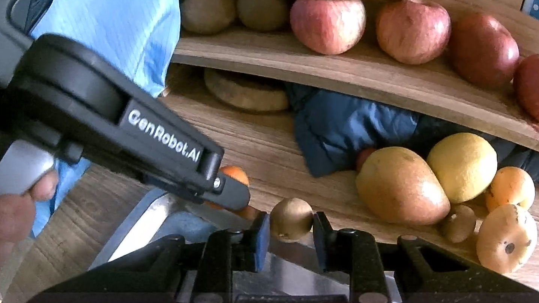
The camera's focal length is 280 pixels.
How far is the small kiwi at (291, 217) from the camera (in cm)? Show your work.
True size ≈ 2.3 cm
Edges: (291, 198), (291, 241)
Size in the image = 241 − 198 = 43 px
Depth = focal length × true size / size in the image = 280 × 2.3 / 43 = 15.0 cm
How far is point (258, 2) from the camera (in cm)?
24.1
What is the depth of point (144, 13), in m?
0.21
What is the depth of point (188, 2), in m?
0.25
